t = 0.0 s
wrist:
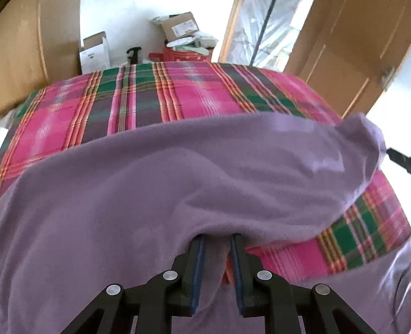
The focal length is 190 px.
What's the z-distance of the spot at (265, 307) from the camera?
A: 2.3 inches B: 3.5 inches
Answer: A
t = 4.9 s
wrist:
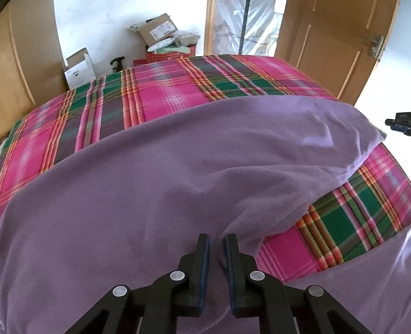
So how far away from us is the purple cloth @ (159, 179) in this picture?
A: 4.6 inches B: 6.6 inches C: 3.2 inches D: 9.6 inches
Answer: B
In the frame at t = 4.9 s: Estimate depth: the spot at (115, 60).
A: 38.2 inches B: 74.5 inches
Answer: A
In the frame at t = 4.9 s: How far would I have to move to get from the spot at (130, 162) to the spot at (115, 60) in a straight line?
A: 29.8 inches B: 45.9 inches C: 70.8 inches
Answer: B
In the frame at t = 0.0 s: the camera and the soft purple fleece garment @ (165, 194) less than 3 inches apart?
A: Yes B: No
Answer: B
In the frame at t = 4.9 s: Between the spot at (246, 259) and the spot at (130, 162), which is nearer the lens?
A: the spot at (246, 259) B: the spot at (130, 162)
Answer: A
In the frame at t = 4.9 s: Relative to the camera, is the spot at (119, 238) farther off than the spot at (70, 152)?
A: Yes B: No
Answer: B
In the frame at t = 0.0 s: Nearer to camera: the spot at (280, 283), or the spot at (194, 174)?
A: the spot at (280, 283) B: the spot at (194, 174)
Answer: A
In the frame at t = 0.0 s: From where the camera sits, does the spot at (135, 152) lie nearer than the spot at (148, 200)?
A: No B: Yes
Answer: A
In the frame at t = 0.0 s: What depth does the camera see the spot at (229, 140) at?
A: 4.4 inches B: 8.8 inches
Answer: B
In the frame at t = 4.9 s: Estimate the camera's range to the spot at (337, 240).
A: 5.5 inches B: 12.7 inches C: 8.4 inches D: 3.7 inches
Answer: A
